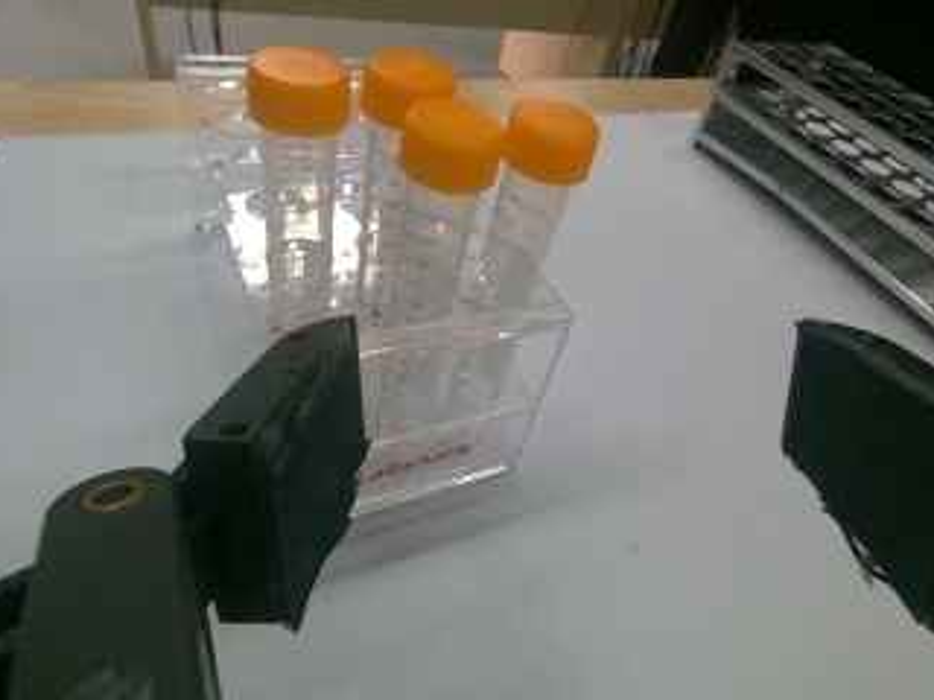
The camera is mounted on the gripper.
Depth-wise, of the orange cap at (299, 77) and the grey rack, the nearer is the orange cap.
The real-world width of the orange cap at (299, 77) is close to 20 mm.
Measured in 3D, the distance from the orange cap at (299, 77) to the grey rack at (900, 179) is 351 mm.
